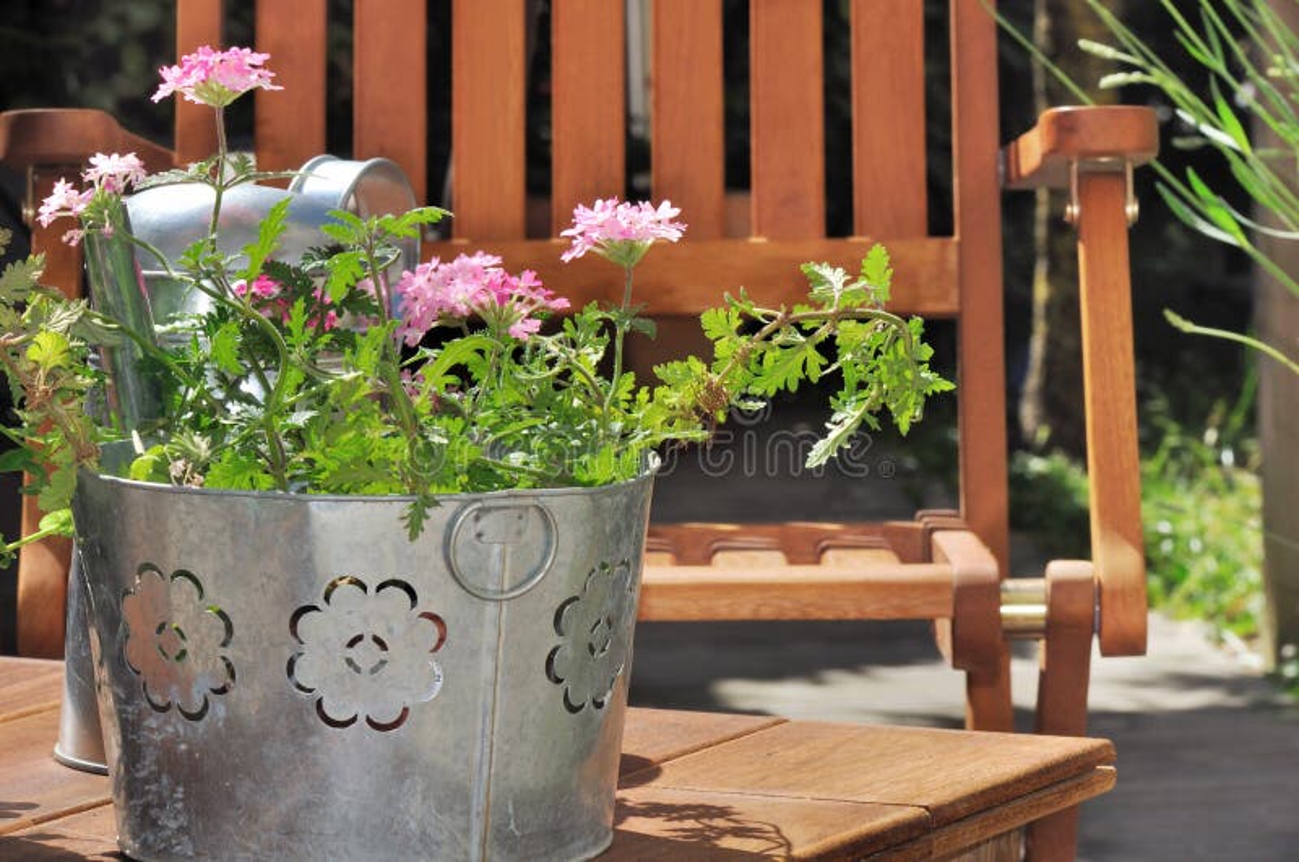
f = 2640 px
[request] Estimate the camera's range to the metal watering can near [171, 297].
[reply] around 110.8 cm
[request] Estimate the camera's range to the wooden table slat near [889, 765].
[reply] around 109.0 cm
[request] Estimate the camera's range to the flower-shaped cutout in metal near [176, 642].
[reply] around 93.3 cm
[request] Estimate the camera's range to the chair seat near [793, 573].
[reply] around 138.2 cm
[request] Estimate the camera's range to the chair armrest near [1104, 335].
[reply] around 144.6 cm
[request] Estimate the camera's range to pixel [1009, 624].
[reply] around 136.7 cm
